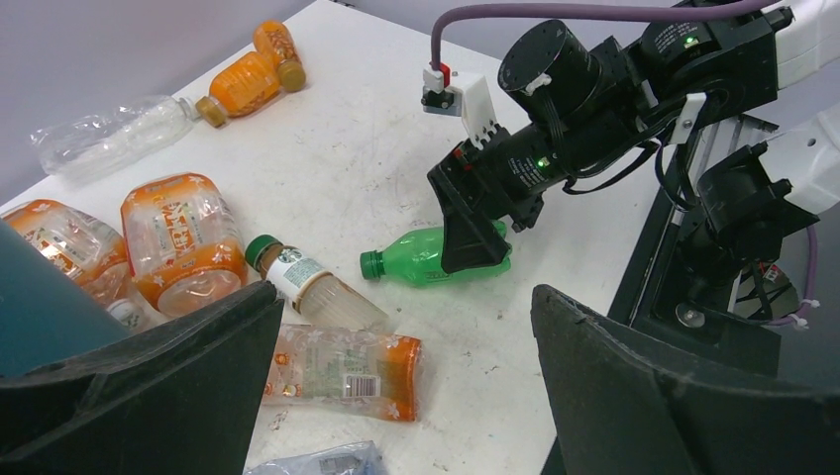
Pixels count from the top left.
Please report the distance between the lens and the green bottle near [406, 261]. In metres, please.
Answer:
Roughly 0.453 m
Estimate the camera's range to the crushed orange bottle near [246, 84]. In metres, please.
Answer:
Roughly 0.606 m
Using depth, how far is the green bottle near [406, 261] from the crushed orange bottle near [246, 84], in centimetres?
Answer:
Roughly 37.1 cm
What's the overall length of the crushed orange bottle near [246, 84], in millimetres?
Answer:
Roughly 123 mm
